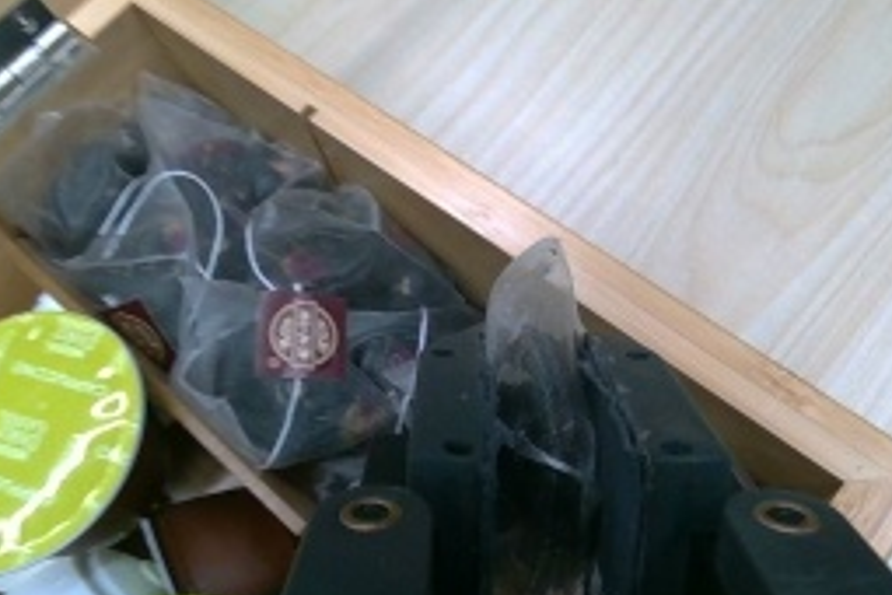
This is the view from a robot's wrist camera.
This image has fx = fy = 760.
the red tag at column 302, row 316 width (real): 1.9 centimeters
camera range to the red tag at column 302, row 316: 17.4 centimeters
